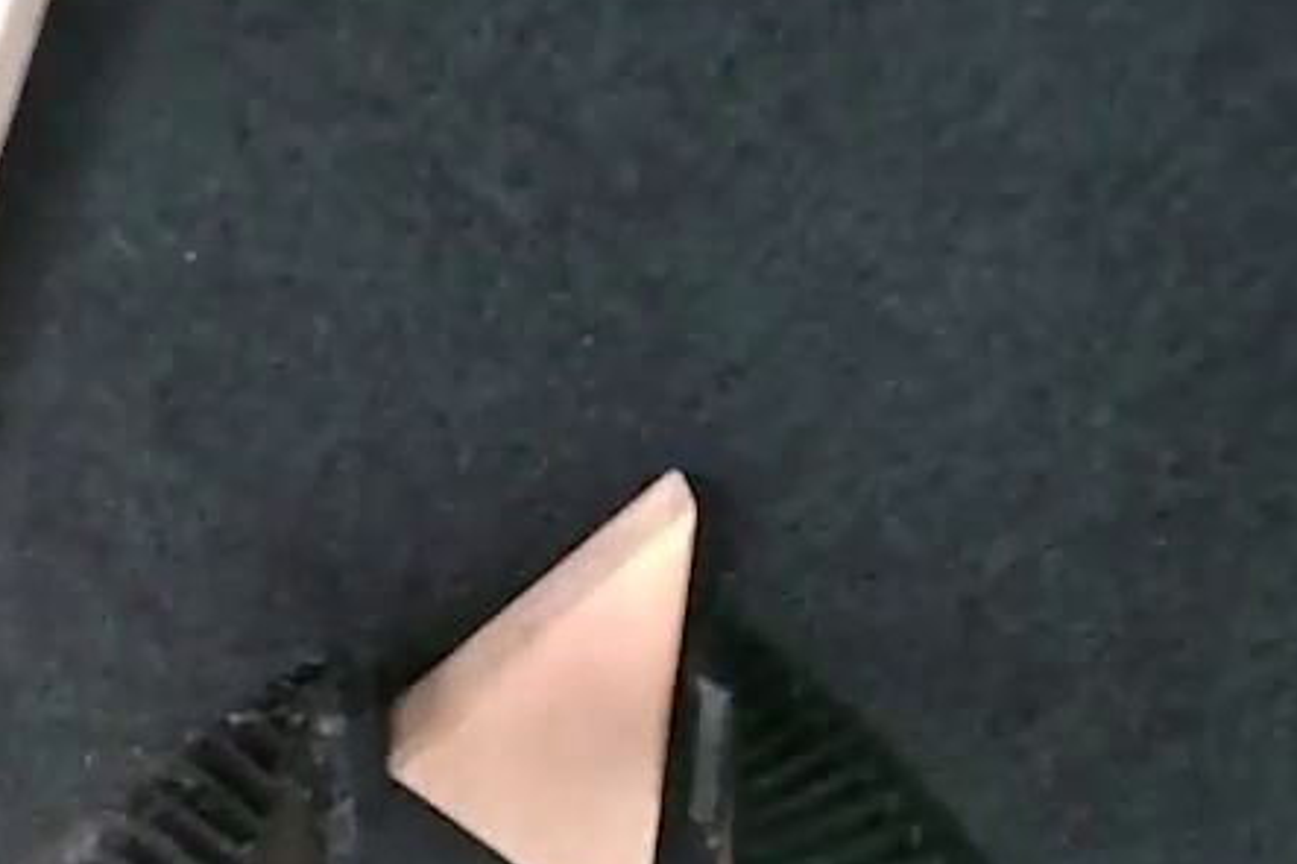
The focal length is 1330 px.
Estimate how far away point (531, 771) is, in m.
0.124
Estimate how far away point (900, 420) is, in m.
0.117
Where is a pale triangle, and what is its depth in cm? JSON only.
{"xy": [563, 751], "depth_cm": 12.4}
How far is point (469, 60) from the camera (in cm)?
10.5
